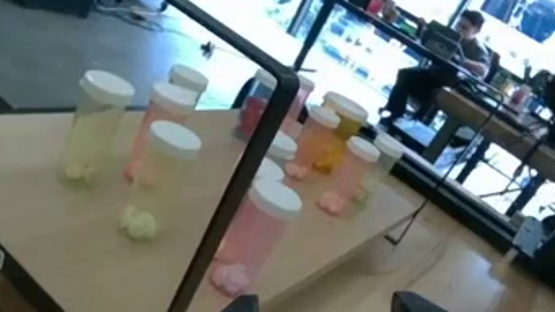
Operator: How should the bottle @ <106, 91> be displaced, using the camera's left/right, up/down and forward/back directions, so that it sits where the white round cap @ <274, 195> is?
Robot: 9.0 cm right / 5.7 cm down / 1.7 cm back.
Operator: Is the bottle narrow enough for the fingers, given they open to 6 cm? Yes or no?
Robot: Yes.
